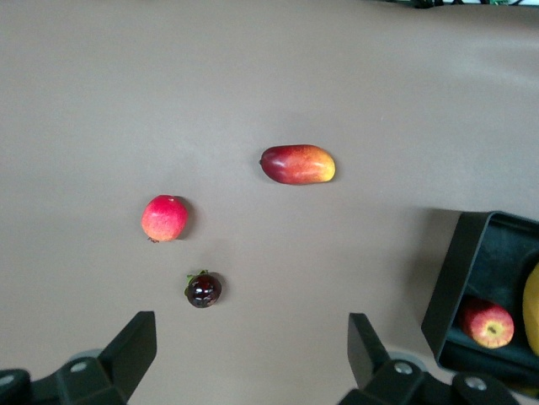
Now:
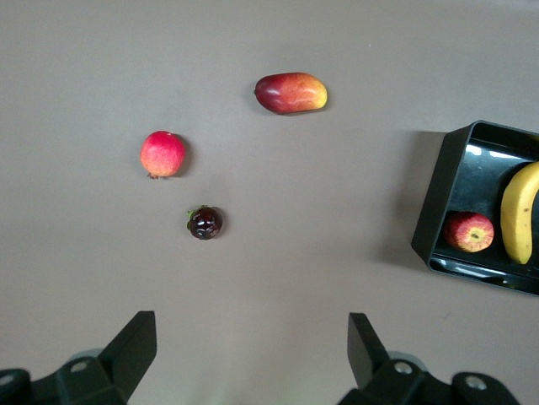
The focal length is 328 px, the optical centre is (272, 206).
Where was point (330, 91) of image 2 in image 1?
[339, 163]
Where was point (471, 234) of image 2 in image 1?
[487, 328]
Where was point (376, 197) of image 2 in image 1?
[385, 274]
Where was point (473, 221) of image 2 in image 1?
[490, 314]
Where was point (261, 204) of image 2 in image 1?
[262, 273]
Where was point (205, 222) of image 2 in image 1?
[202, 290]
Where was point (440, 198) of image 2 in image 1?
[453, 286]
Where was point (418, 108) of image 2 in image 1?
[432, 184]
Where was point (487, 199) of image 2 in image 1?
[507, 285]
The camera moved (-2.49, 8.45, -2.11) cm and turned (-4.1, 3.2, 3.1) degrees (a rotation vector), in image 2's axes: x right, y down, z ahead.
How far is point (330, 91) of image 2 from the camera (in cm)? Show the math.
Same point in image 1: (339, 163)
Lens distortion: small
Corrected for the turn = (339, 163) rotated by (4.1, -3.2, -3.1) degrees = (318, 136)
Disparity in y = 136 − 91 = 45 px
Pixels from centre = 136 − 206 = -70 px
Depth = (focal length × move down − pixels from centre × move ahead) / disparity = (328 × 8.45 − (-70) × (-2.11)) / 45 = (2771.6 − 147.7) / 45 = 2623.9 / 45 = 58.3 cm
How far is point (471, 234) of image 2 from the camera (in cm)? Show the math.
Same point in image 1: (487, 328)
Lens distortion: small
Corrected for the turn = (487, 328) rotated by (4.1, -3.2, -3.1) degrees = (463, 288)
Disparity in y = 288 − 234 = 54 px
Pixels from centre = 288 − 206 = 82 px
Depth = (focal length × move down − pixels from centre × move ahead) / disparity = (328 × 8.45 − 82 × (-2.11)) / 54 = (2771.6 − (-173.02)) / 54 = 2944.62 / 54 = 54.5 cm
